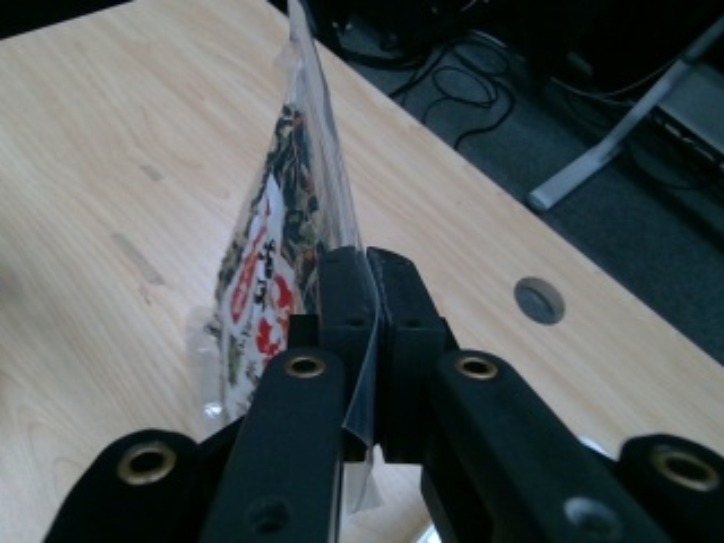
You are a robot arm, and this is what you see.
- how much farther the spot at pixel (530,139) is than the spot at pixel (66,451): 1.32 metres
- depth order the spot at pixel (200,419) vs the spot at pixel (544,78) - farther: the spot at pixel (544,78)
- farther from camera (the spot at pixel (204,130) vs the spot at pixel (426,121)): the spot at pixel (426,121)
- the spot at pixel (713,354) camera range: 1.35 metres
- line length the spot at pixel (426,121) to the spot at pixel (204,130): 1.17 metres
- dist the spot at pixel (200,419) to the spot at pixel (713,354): 1.45 metres
